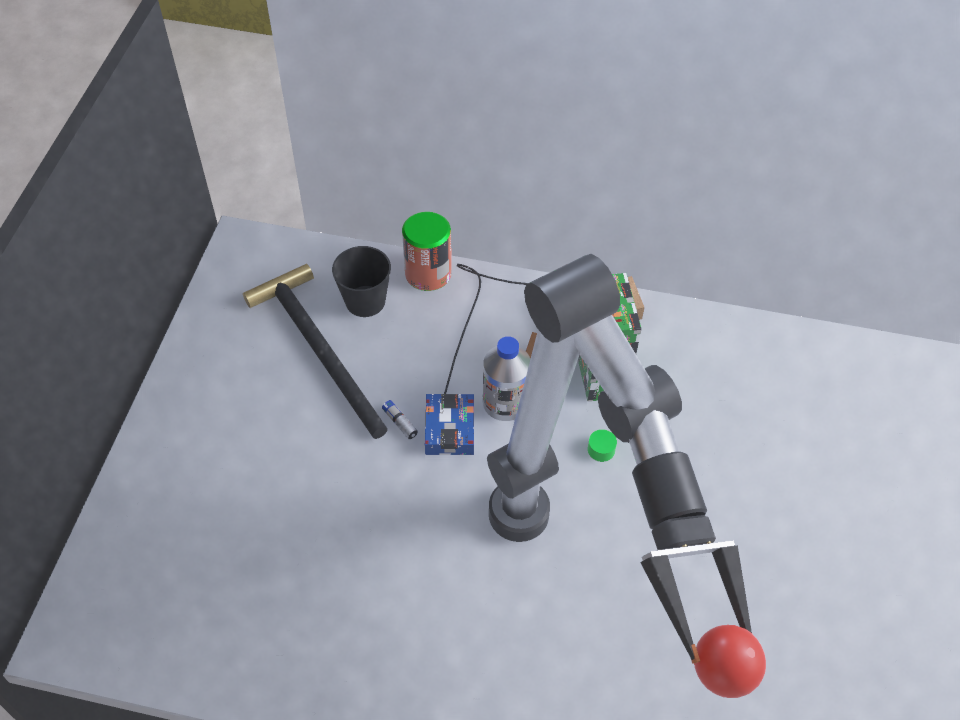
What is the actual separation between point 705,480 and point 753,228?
689 mm

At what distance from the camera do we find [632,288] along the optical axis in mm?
1755

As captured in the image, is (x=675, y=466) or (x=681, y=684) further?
(x=681, y=684)

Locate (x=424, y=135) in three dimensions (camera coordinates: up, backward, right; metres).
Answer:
(0.416, -2.106, -0.103)

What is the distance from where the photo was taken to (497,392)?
5.231 feet

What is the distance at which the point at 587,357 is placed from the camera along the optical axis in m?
1.142

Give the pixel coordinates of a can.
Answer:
[427,251]

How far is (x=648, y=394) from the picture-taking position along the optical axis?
121.8 cm

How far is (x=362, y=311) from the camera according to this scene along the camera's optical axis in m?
1.741

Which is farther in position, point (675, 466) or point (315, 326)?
point (315, 326)

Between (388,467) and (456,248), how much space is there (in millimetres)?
838

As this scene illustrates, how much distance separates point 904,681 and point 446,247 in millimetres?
871

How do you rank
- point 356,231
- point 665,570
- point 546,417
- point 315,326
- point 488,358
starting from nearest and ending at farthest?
point 665,570, point 546,417, point 488,358, point 315,326, point 356,231

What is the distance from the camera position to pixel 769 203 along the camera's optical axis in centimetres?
205.4

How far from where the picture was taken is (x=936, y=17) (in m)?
1.681

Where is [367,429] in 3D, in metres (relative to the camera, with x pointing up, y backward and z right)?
(-0.099, -1.624, -0.161)

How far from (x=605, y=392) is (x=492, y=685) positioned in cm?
44.1

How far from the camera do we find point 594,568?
4.979 ft
